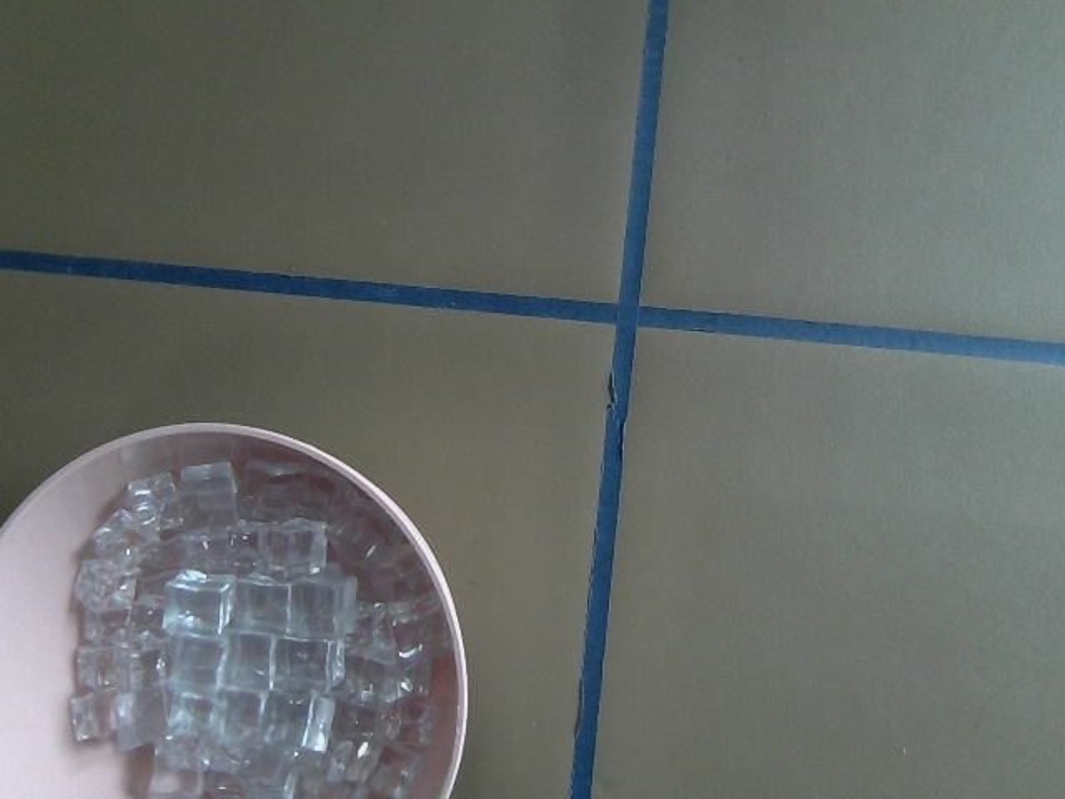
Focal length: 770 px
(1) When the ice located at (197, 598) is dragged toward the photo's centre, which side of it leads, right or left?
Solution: right
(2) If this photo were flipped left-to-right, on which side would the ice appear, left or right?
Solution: right
